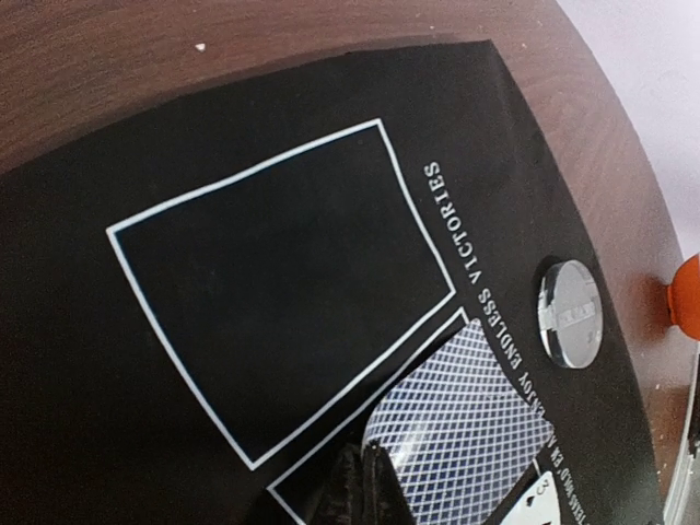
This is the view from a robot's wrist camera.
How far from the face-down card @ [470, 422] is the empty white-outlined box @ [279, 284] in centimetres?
Estimated: 8.5 centimeters.

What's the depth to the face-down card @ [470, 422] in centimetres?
12.4 centimeters, roughly.

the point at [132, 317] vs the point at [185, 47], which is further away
My answer is the point at [185, 47].

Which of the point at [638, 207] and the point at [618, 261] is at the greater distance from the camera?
The point at [638, 207] is the farther one.

